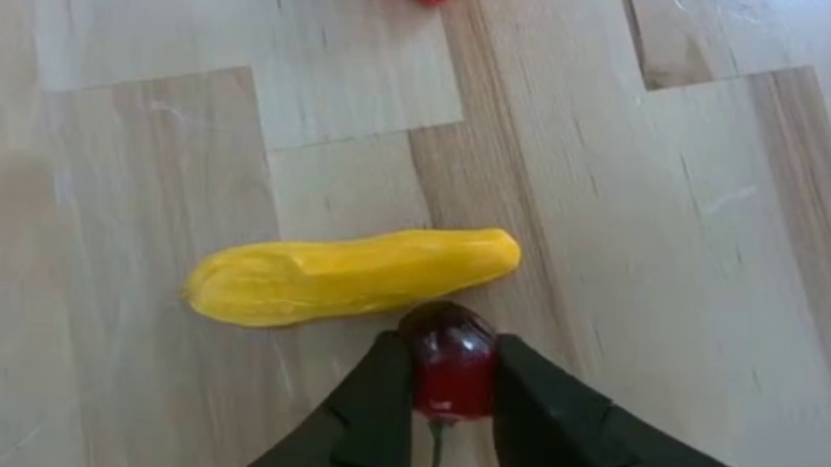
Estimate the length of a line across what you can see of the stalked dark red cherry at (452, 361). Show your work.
True span ~ 2.2 cm
Opposite edges: (440, 302), (465, 418)
Span in the image = sqrt((465 - 440)**2 + (418 - 302)**2) = 119 px
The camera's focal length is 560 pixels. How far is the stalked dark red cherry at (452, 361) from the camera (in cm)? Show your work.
Distance from the camera = focal length * true span / span in the image = 560 * 2.2 / 119 = 10.4 cm
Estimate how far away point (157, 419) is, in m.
0.11
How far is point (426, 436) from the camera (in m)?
0.11
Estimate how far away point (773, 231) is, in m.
0.13
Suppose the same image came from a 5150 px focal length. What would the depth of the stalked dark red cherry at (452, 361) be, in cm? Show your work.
Distance from the camera = focal length * true span / span in the image = 5150 * 2.2 / 119 = 95.2 cm
